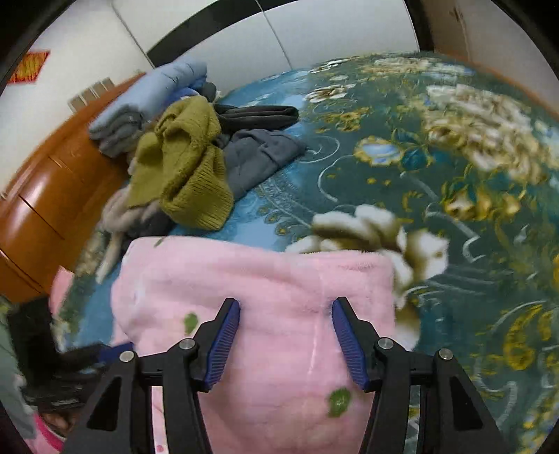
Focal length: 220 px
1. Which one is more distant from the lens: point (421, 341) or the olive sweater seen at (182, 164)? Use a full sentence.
Seen from the camera, of point (421, 341) and the olive sweater seen at (182, 164) the further one is the olive sweater seen at (182, 164).
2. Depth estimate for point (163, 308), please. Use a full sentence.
From where the picture was taken, point (163, 308) is about 12.8cm away.
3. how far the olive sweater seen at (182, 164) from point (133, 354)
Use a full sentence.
Going straight from the olive sweater seen at (182, 164) to point (133, 354) covers 26.7cm.
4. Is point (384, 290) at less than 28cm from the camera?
Yes
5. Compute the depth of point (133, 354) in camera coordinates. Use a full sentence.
The z-distance from the camera to point (133, 354) is 6.2cm.
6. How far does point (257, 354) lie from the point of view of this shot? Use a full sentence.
The camera's distance to point (257, 354) comes out to 10.5cm.
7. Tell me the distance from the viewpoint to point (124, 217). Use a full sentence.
The picture puts point (124, 217) at a depth of 37.0cm.
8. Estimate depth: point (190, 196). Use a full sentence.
In this image, the depth of point (190, 196) is roughly 26.5cm.
